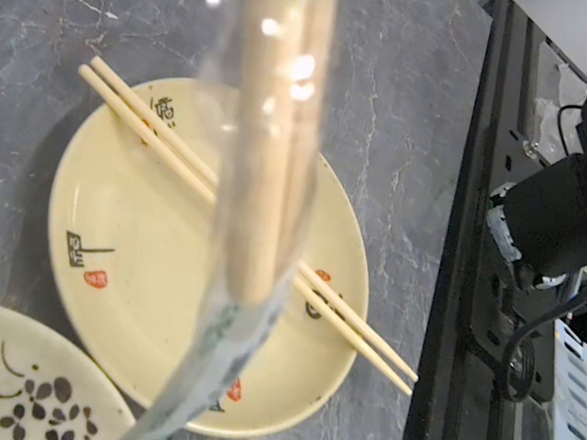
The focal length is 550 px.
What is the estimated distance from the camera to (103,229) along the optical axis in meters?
0.22

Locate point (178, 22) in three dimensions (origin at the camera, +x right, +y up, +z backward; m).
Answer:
(-0.064, 0.102, -0.295)

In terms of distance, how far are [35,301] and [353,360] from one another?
0.483 ft

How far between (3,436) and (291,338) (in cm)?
11.9

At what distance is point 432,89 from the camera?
0.42m

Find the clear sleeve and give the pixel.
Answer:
[228, 15]

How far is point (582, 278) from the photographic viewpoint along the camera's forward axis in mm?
432

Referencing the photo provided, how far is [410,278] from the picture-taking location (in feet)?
1.06

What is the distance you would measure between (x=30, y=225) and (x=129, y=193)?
0.133 ft

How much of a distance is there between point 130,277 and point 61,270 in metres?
0.03

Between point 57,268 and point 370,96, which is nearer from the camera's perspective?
point 57,268

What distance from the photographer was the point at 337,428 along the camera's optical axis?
0.850 ft

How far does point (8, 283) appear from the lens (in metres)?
0.20

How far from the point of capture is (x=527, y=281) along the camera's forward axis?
36.0 centimetres

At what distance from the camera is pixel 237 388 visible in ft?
0.76

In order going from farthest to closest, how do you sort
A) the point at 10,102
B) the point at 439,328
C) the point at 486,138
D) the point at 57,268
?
the point at 486,138, the point at 439,328, the point at 10,102, the point at 57,268

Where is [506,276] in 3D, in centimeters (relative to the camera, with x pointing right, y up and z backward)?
(13.5, -3.2, -35.9)

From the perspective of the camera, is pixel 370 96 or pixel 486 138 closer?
pixel 370 96
